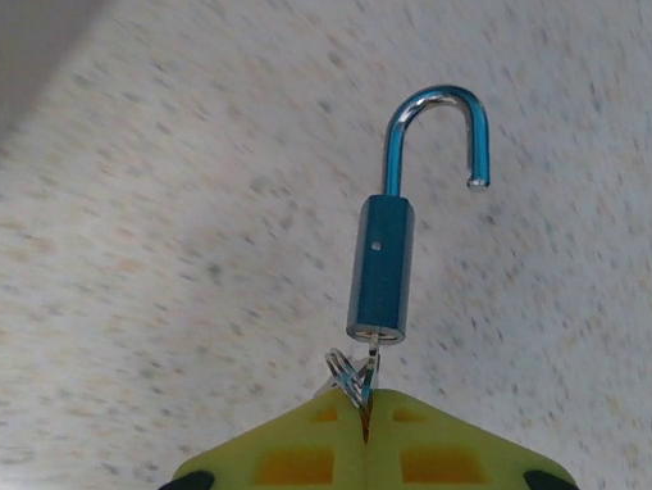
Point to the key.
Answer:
(355,376)

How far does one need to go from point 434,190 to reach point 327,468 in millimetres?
129

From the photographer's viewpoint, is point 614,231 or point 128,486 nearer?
point 128,486

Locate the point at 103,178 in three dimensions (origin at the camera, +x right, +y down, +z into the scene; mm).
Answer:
(-70, -21, 162)

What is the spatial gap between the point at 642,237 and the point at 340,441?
0.614 ft

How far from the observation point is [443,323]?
18.4 cm

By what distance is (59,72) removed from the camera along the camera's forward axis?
159 millimetres

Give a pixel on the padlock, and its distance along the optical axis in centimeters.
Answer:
(381, 270), 8.5 centimeters

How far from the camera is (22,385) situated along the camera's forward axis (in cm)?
15.7

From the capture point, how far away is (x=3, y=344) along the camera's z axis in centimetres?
15.6

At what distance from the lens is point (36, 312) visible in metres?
0.16

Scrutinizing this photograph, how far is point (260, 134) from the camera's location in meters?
0.17

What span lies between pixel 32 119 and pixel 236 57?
2.59 inches

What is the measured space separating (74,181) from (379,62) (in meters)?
0.11

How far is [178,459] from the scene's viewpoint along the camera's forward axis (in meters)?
0.17

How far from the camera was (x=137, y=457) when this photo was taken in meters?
0.16

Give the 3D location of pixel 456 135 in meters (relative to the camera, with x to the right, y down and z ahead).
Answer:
(0.049, -0.041, 0.186)

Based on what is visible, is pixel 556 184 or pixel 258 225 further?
pixel 556 184
